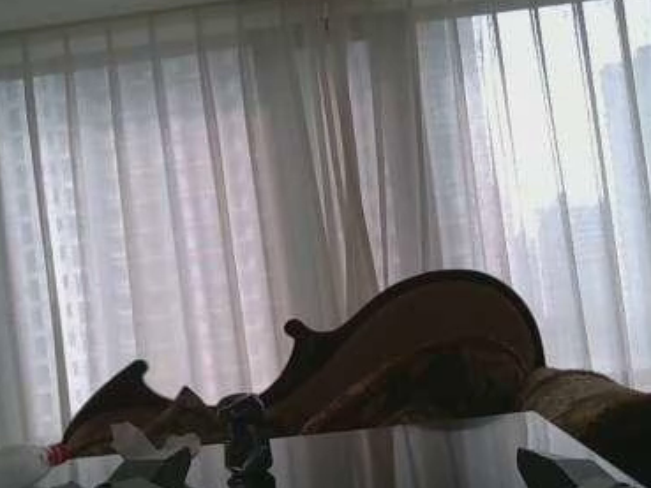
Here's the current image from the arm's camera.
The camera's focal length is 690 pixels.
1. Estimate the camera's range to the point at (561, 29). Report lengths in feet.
The point at (561, 29) sits about 9.5 ft away.
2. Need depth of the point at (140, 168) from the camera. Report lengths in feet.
Close to 9.7 ft.
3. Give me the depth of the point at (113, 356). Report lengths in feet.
9.5 ft or so.
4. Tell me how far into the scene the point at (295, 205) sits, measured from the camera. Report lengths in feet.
Somewhere near 9.5 ft.
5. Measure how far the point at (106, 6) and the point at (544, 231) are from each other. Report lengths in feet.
I'd say 6.4 ft.
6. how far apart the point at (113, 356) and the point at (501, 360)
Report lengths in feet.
Just about 5.5 ft.
